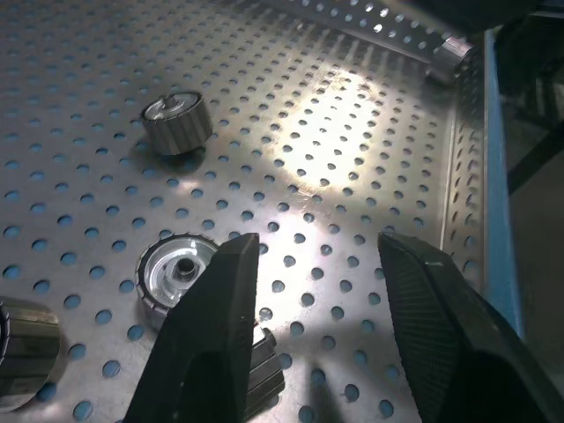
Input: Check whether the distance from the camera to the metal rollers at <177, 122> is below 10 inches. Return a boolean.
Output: true
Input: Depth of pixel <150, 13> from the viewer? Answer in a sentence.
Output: Along the camera's viewing axis, pixel <150, 13> is 10.9 inches out.
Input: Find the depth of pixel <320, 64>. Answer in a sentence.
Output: The scene depth at pixel <320, 64> is 10.8 inches.
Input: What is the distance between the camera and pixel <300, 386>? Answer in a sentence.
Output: The scene depth at pixel <300, 386> is 5.1 inches.
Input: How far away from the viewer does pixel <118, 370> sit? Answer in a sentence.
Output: The range from the camera to pixel <118, 370> is 4.9 inches.
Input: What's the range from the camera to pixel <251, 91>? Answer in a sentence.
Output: From the lens, pixel <251, 91> is about 9.4 inches away.
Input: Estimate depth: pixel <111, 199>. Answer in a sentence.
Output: Pixel <111, 199> sits 6.6 inches from the camera.
